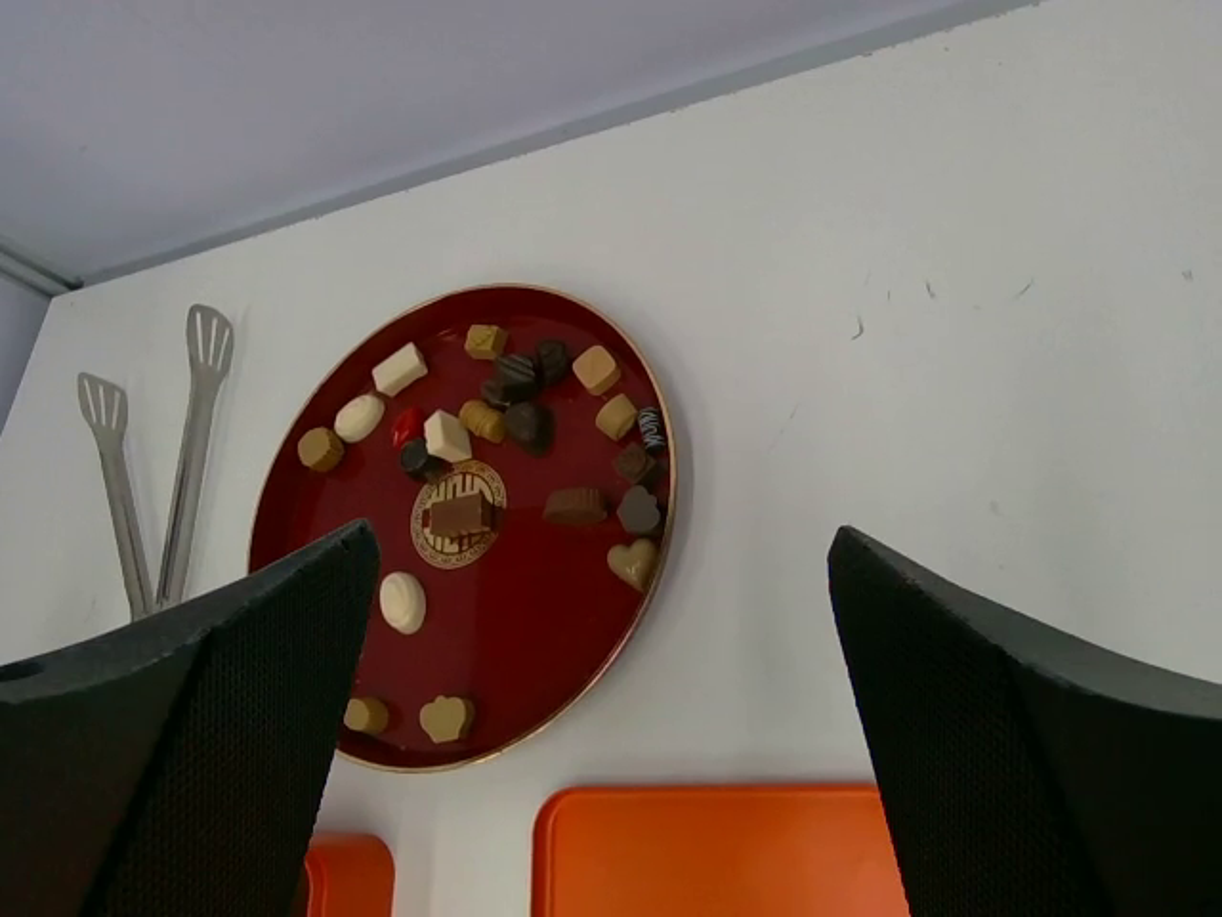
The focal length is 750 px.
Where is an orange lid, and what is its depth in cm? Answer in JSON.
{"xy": [669, 851], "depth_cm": 35.0}
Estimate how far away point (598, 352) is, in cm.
45.2
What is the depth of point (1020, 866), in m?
0.081
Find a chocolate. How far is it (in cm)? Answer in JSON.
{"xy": [527, 421], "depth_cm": 44.9}
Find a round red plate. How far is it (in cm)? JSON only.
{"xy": [527, 621], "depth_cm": 41.9}
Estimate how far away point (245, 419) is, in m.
0.588
